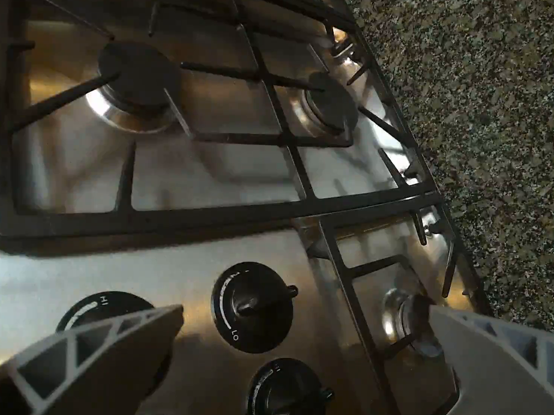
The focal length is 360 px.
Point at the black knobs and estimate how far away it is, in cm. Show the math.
Position in the image: (254, 306)
Opposite edges: (243, 351), (260, 263)
Apparent span = sqrt((260 - 243)^2 + (351 - 263)^2) = 90 px
Actual span ≈ 6.7 cm
Distance = focal length * actual span / apparent span = 360 * 6.7 / 90 = 26.8 cm
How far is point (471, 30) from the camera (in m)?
0.491
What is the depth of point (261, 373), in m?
0.253
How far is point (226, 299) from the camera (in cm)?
25.6
